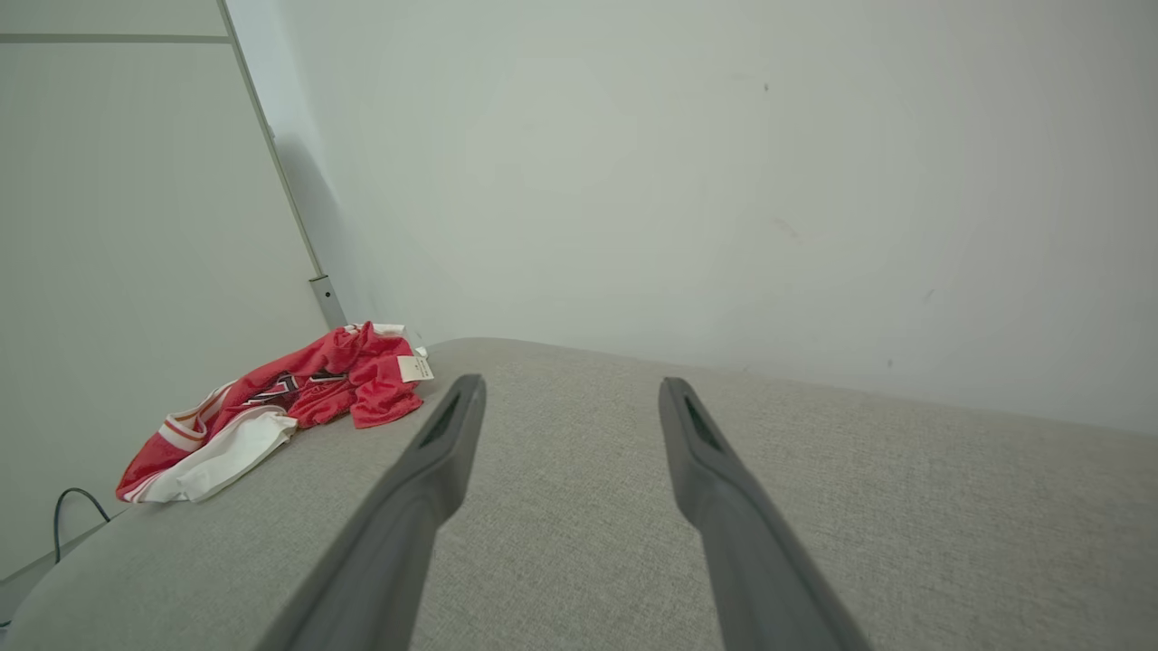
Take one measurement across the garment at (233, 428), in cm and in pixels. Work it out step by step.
True size: about 23.8 cm
Edge pixels: (124, 473), (398, 360)
Apparent size = sqrt((398 - 124)^2 + (473 - 360)^2) = 296 px
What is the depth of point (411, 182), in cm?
90.9
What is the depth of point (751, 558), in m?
0.064
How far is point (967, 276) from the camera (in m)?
0.458
